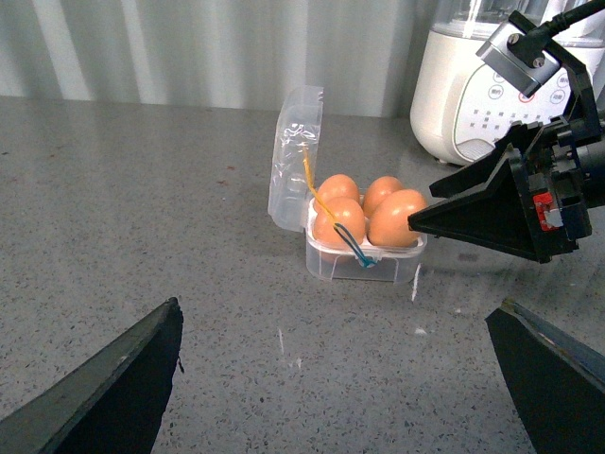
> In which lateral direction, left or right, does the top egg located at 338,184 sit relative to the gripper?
right
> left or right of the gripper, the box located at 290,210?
left
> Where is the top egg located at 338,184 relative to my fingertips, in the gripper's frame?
24mm right, 58mm down and 227mm forward
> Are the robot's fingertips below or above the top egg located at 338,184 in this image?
below
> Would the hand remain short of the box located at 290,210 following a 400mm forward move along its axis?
no
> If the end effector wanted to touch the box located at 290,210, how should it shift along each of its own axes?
17mm left, 58mm down and 178mm forward
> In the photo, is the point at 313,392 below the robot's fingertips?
yes
